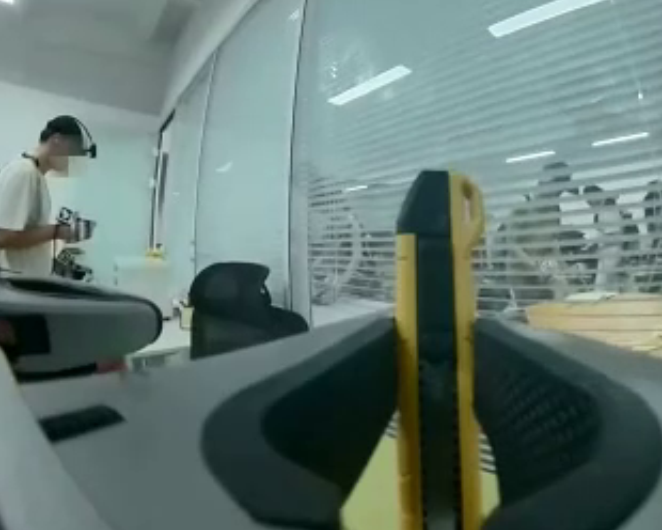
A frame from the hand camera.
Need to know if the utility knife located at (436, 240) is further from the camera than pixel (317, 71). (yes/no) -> No
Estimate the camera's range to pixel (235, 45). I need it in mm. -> The camera is 1480 mm from pixel (235, 45).
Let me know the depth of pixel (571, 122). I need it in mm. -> Around 344 mm.
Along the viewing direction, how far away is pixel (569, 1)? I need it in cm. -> Around 29.1 cm.
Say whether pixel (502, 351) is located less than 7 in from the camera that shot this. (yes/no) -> Yes
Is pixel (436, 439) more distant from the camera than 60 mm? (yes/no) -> Yes
